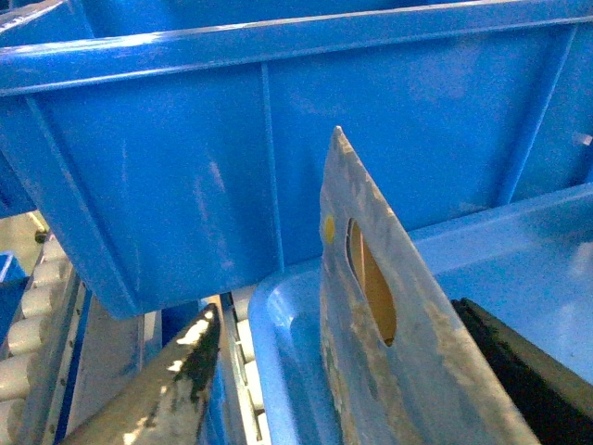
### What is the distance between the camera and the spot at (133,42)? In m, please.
I'd estimate 0.153 meters.

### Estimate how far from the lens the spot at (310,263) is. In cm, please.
Its depth is about 27.2 centimeters.

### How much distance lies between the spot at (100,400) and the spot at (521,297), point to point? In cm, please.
Around 28.2 centimeters.

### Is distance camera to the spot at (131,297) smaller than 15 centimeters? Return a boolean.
false

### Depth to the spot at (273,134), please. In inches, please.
I'd say 8.0 inches.

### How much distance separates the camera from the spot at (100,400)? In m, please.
0.214 meters.

